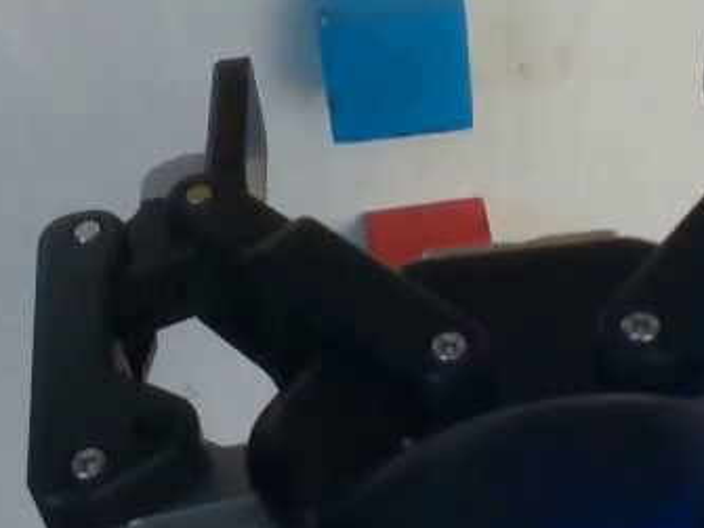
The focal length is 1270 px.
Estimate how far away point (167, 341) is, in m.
0.566
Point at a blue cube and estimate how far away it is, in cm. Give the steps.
Position in the image: (389, 38)
Opposite edges: (317, 51), (467, 32)
Apparent span = sqrt((467 - 317)^2 + (51 - 32)^2) = 151 px
Physical span ≈ 4.9 cm
Depth = focal length * physical span / apparent span = 1270 * 4.9 / 151 = 41.2 cm
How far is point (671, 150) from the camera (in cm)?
51.0
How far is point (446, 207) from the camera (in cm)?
51.9
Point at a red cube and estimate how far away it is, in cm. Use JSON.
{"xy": [427, 232], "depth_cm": 50.9}
